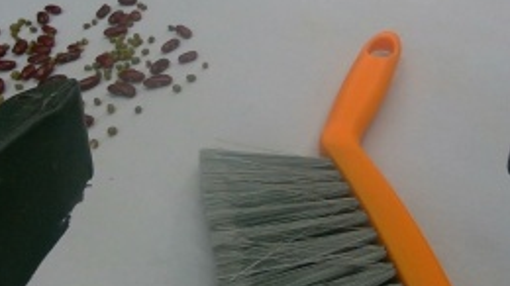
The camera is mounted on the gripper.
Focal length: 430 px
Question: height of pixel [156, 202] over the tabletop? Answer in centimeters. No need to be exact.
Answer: Measured up from the tabletop, pixel [156, 202] is at 0 cm.

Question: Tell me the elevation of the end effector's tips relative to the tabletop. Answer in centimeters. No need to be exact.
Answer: The fingertips are 9 cm off the tabletop.

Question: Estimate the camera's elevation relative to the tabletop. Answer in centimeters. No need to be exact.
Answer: The lens's height over the tabletop is 16 cm.

